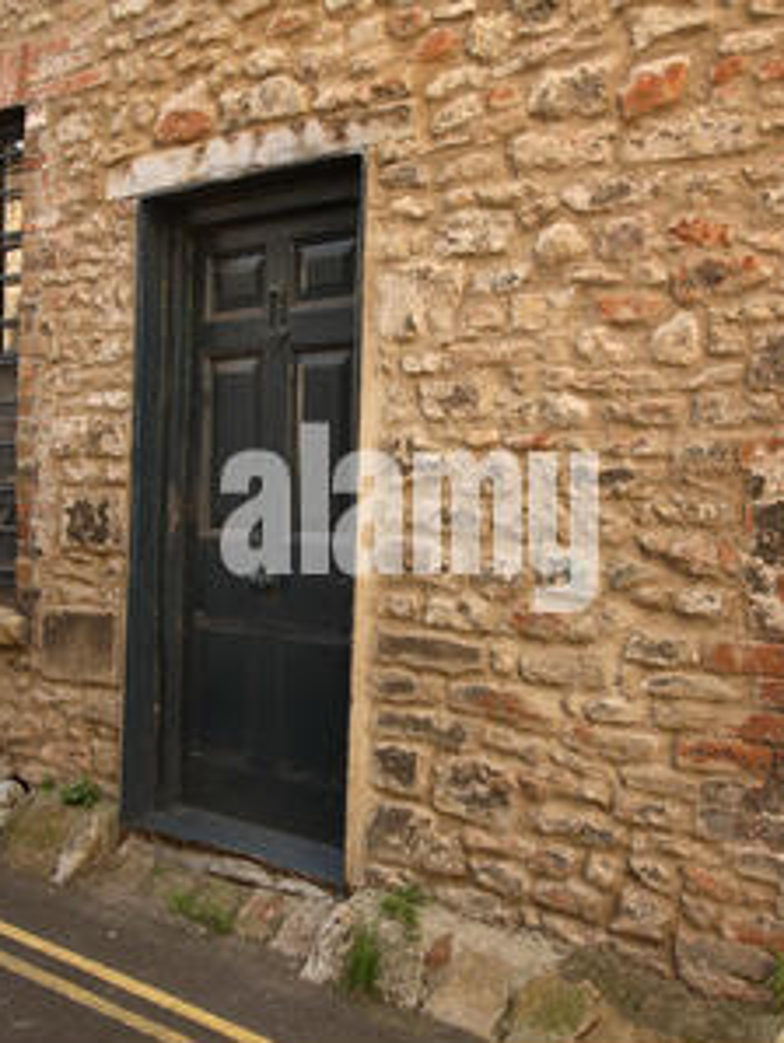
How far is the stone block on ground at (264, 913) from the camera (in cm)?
359.3
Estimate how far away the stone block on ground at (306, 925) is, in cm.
346.7
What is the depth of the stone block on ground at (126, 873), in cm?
402.9
